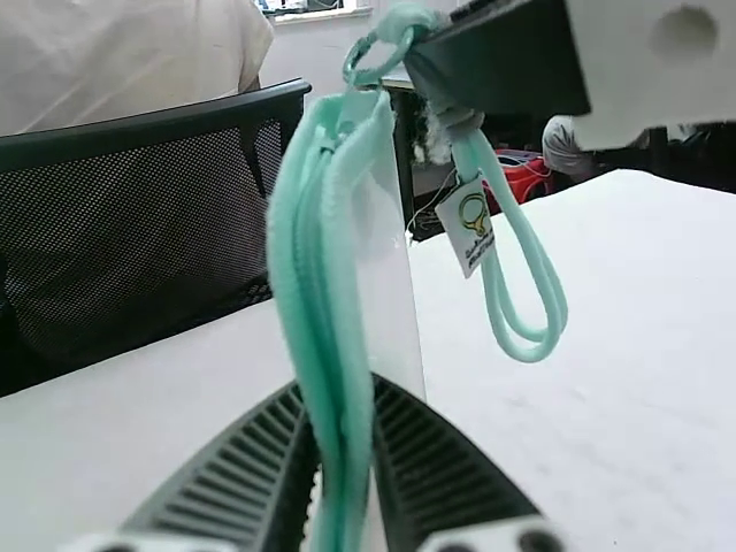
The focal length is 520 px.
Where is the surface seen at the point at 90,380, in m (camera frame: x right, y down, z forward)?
(-0.231, 0.084, 0.433)

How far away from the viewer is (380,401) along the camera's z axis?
0.377 feet

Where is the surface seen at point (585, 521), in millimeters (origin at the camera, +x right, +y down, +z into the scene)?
(108, 121, 259)

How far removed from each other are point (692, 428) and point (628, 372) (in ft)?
0.169

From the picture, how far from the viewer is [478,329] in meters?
0.395

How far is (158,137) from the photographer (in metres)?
0.533

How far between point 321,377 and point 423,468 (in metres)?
0.028

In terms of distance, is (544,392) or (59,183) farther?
(59,183)

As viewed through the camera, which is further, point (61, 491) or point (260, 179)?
point (260, 179)

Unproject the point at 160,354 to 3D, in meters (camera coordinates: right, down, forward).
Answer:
(-0.177, 0.064, 0.443)

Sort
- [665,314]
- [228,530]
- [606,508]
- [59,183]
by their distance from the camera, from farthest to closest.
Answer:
1. [59,183]
2. [665,314]
3. [606,508]
4. [228,530]

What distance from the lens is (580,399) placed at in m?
0.321

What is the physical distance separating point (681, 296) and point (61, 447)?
0.462 m

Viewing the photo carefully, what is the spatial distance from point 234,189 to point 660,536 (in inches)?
20.94

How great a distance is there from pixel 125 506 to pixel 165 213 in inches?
13.58

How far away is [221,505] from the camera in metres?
0.087

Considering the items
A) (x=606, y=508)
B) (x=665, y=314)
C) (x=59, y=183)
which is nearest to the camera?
(x=606, y=508)

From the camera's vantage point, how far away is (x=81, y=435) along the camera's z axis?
379 mm

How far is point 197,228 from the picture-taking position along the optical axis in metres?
0.615

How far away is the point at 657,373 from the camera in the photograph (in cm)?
32.6

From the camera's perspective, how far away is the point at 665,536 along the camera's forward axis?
0.805ft

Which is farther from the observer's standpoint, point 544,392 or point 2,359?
point 2,359

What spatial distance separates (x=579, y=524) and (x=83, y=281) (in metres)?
0.529
